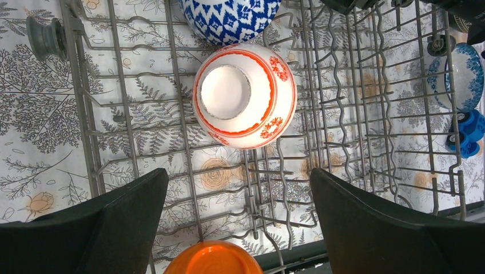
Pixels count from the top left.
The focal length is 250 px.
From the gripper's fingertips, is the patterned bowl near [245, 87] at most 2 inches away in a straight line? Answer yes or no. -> No
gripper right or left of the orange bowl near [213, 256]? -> Right
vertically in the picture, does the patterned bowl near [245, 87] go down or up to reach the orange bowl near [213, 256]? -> Down
